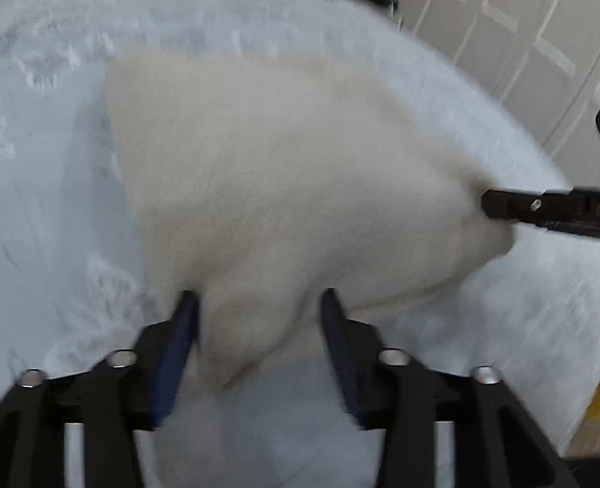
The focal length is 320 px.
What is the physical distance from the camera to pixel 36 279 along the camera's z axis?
126 mm

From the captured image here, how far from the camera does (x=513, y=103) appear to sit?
132.3cm

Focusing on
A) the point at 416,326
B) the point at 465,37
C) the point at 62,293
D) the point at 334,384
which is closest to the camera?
the point at 62,293

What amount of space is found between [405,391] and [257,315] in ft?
0.21

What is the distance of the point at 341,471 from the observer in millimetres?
136

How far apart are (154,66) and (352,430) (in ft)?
0.85

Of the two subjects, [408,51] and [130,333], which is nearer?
[130,333]

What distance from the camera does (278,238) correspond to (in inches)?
5.05

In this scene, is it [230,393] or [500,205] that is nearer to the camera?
[230,393]

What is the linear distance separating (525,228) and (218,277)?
0.44 meters

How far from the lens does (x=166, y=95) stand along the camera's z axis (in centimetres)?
16.3

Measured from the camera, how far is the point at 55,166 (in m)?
0.17

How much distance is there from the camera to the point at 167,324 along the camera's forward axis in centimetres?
9.0

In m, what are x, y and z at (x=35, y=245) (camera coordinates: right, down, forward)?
(-0.144, 0.005, 0.135)

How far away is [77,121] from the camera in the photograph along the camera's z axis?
7.82 inches

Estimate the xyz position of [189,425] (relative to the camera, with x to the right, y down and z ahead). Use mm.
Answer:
(-48, 85, 127)

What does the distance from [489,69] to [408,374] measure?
1.93 m
